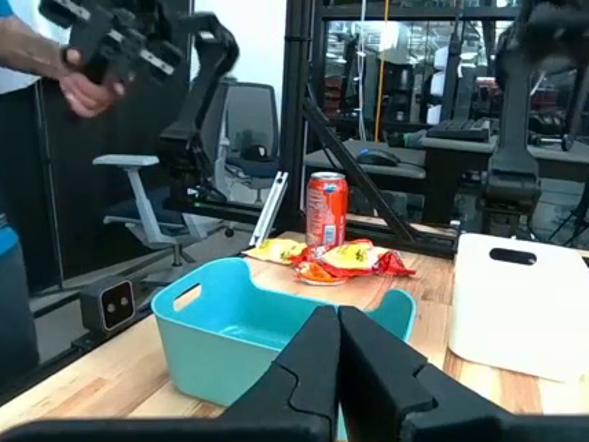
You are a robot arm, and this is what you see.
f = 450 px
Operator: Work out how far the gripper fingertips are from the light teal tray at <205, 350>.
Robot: Around 25.0 cm to the light teal tray at <205, 350>.
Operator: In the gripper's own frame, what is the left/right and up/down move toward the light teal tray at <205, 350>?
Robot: The sideways and vertical offset from the gripper's axis to the light teal tray at <205, 350> is 8.2 cm left and 13.6 cm down.
